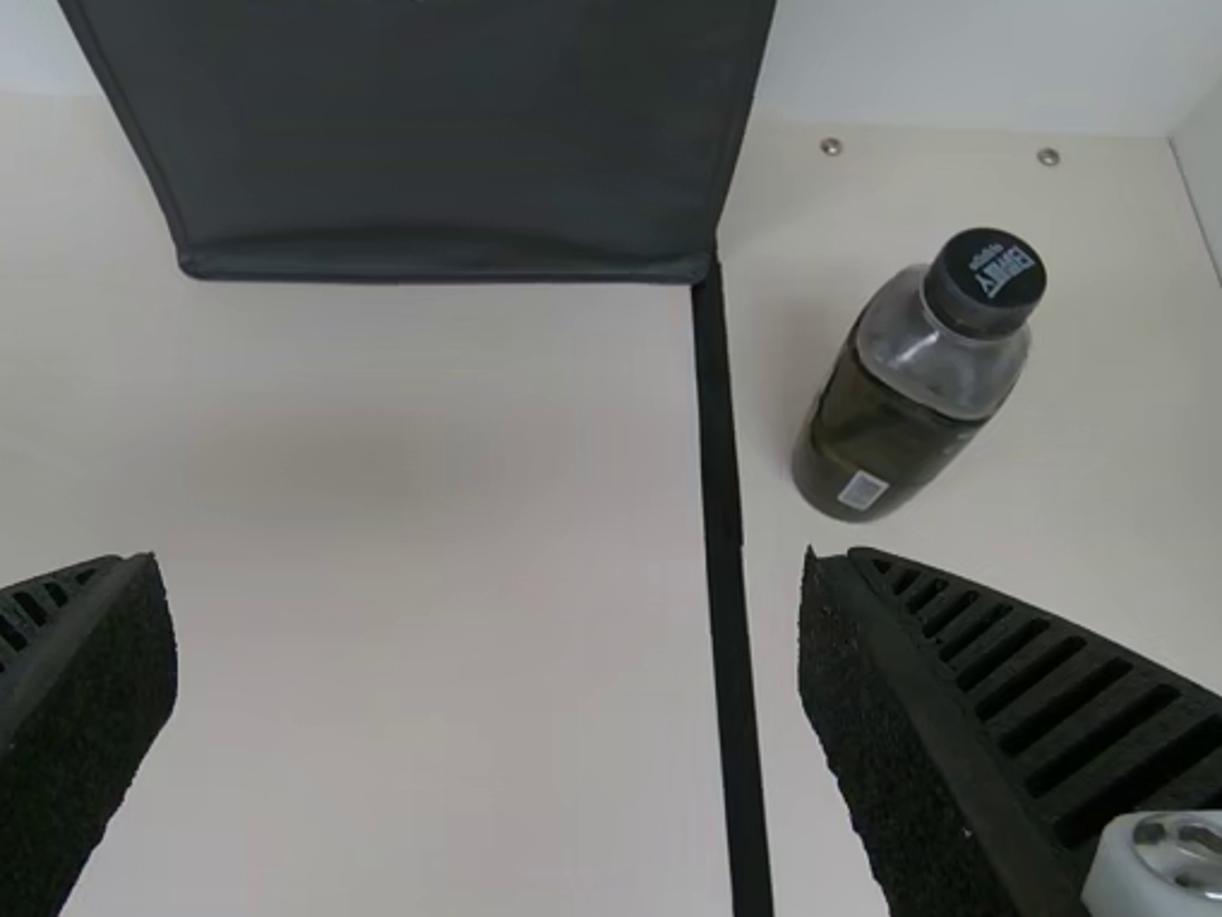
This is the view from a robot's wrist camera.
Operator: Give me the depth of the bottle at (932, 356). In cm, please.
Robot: 36.1
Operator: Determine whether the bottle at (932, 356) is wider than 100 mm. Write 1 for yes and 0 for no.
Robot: 0
